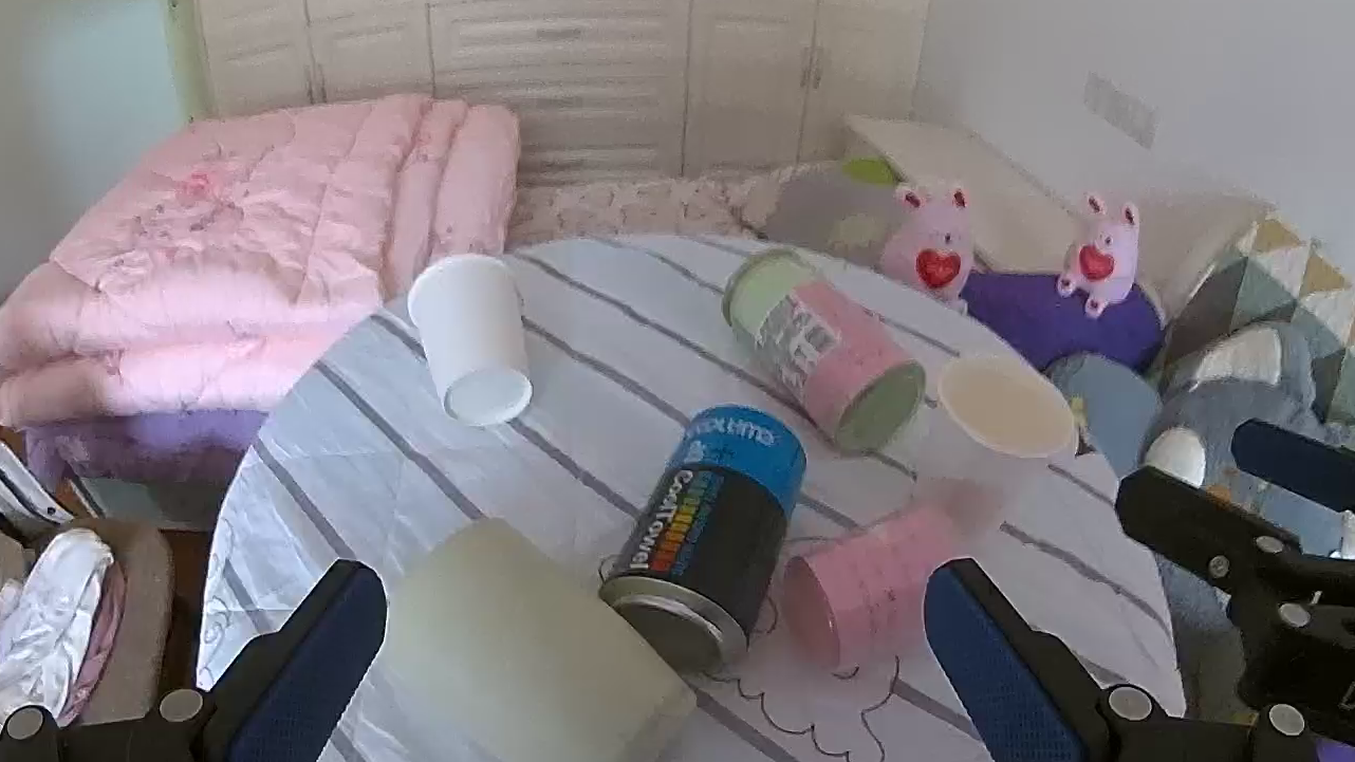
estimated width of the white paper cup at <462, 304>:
58 mm
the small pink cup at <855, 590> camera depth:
238 mm
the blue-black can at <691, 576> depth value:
233 mm
